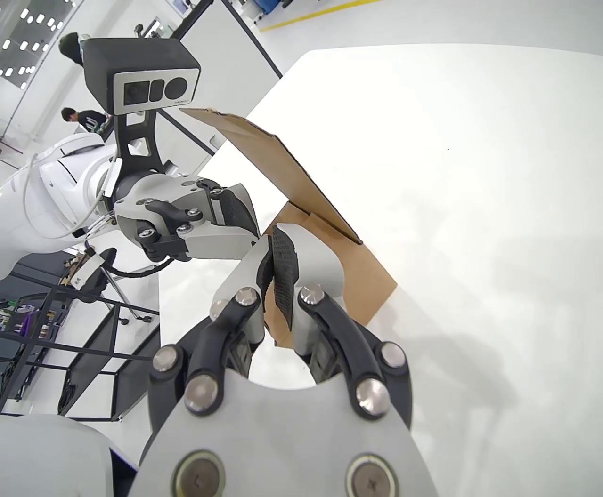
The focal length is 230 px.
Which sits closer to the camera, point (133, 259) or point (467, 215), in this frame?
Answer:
point (467, 215)
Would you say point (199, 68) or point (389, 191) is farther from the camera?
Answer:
point (389, 191)
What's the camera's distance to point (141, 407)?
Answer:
roughly 138.3 centimeters
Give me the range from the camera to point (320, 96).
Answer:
roughly 39.3 centimeters
